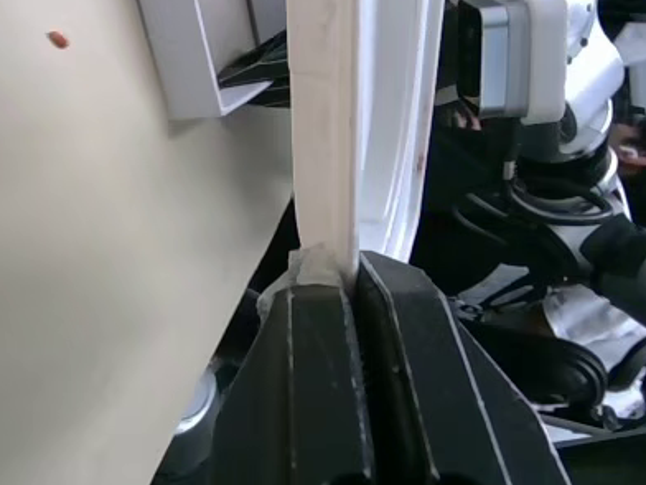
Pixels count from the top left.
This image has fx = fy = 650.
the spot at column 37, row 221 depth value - 149 millimetres.
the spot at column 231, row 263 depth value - 242 millimetres.
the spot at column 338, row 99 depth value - 78 millimetres.
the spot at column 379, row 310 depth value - 75 millimetres.
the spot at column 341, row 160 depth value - 81 millimetres.
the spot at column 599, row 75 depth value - 335 millimetres.
